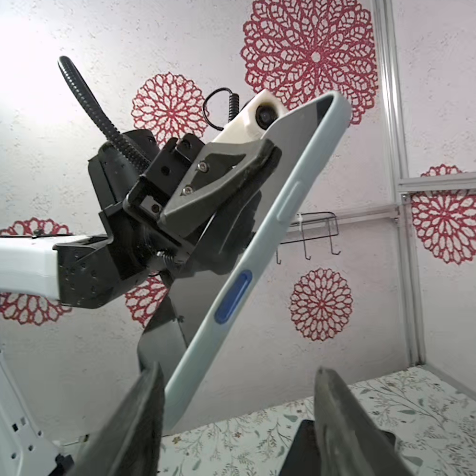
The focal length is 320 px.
Tell me the sideways distance I'd have to cover to line up with the case at (261, 243). Report lengths in cm. -> right 1.0 cm
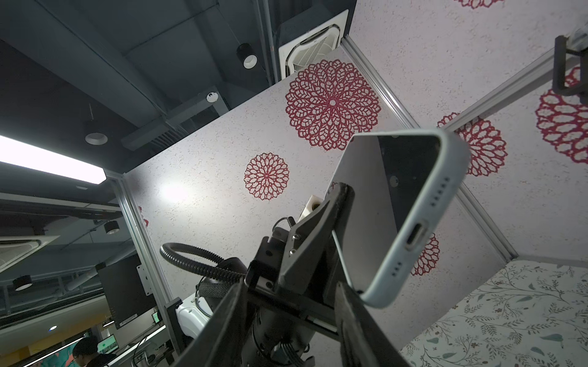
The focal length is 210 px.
Tell me the sideways distance I'd have to cover to line up with the pale blue-grey phone case at (429, 216). Report lengths in cm. -> right 4.9 cm
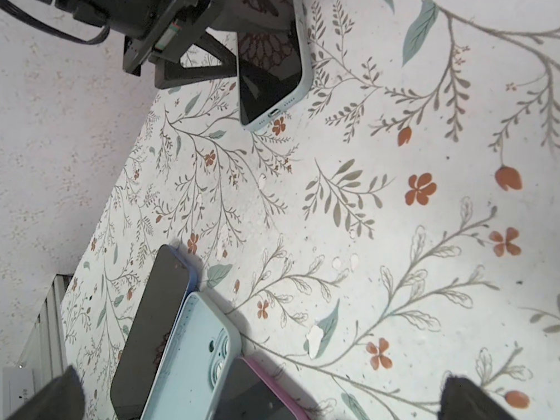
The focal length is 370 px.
Tell me the sideways distance I'd have to cover to line up with the cased phone at (268, 87). Report lengths in cm. -> right 0.7 cm
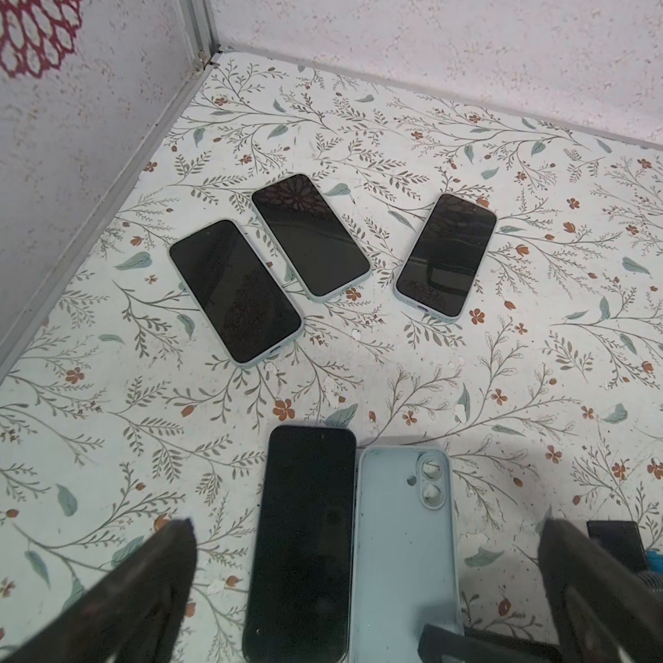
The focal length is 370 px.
Tell me the sideways distance I'd have to cover to line up with the empty light-blue phone case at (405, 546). Report lengths in cm. -> right 3.1 cm
